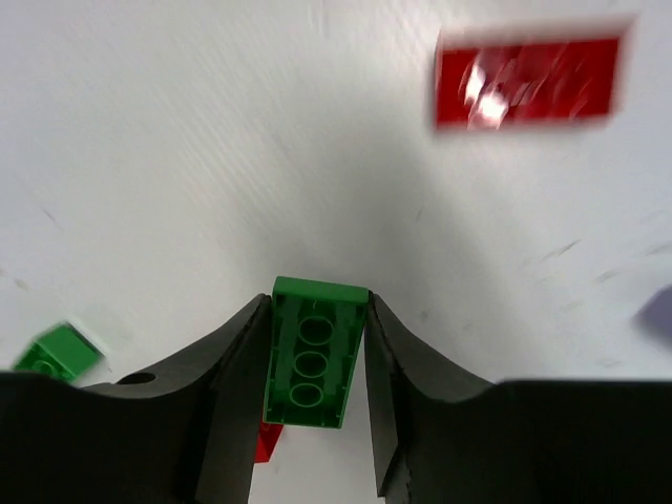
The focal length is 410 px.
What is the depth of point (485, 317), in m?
0.21
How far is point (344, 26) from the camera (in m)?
0.18
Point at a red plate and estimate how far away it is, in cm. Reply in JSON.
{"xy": [559, 79], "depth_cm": 15.9}
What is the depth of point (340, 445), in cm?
24.9
